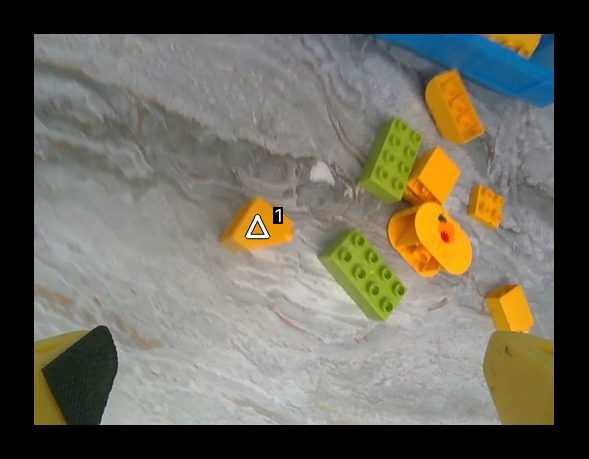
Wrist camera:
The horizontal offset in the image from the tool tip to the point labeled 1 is 2.3 centimetres to the left.
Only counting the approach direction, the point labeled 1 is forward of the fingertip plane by 13.4 centimetres.
